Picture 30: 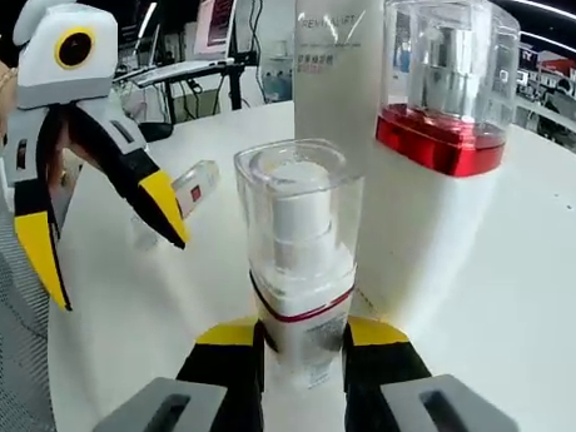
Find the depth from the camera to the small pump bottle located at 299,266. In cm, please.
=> About 6.6 cm
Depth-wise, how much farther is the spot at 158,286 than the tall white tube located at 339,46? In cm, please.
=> About 9.7 cm
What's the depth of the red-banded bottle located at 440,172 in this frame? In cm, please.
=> About 6.1 cm
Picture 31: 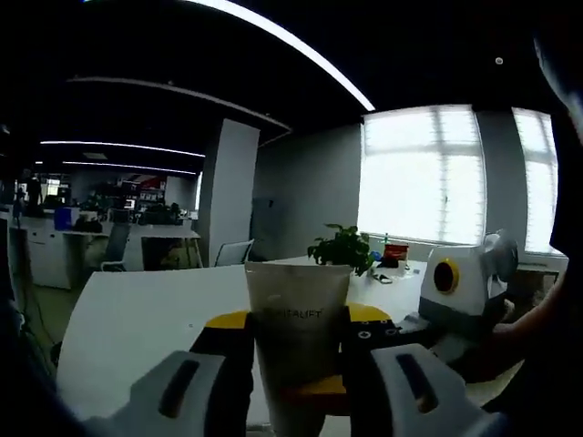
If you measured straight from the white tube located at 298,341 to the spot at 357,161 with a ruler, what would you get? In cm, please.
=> About 288.4 cm
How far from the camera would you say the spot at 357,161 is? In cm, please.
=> About 266.9 cm
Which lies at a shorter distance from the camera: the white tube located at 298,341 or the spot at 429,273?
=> The white tube located at 298,341
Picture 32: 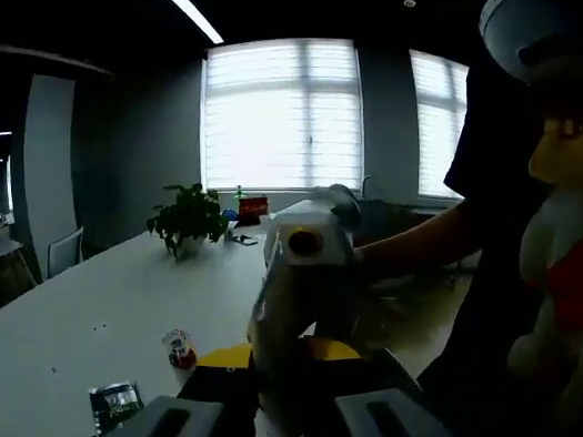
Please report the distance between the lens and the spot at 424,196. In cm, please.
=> About 237.7 cm
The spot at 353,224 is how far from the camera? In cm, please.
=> About 21.4 cm
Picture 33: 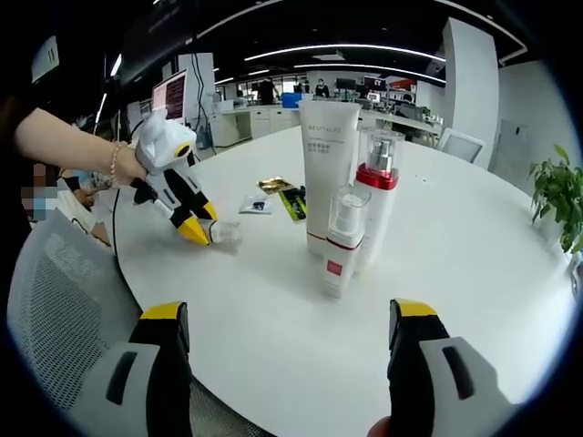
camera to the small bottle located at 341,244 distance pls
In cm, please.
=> About 15.3 cm
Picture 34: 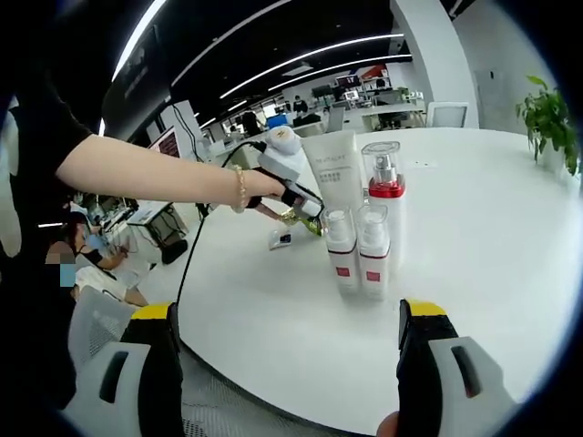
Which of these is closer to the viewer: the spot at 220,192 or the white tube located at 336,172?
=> The white tube located at 336,172
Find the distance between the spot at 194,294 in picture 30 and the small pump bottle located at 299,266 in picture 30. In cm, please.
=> About 14.0 cm
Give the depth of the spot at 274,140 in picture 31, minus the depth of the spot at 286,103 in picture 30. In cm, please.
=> 331.1 cm
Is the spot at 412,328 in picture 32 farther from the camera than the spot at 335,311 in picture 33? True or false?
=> True
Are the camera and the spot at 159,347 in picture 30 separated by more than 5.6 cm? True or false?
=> True
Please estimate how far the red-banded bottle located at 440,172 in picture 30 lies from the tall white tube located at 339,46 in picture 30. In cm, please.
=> About 6.4 cm
